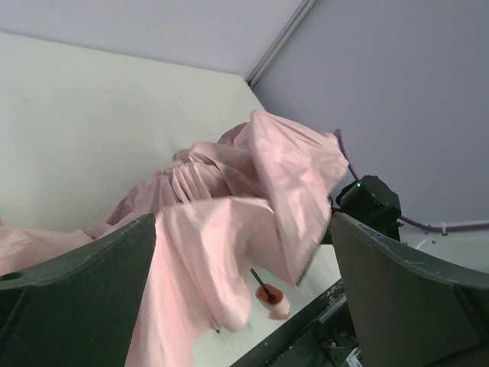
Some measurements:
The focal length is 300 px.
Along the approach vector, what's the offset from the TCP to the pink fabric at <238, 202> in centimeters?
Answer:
8.0
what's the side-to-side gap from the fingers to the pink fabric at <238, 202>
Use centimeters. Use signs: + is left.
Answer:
0.6
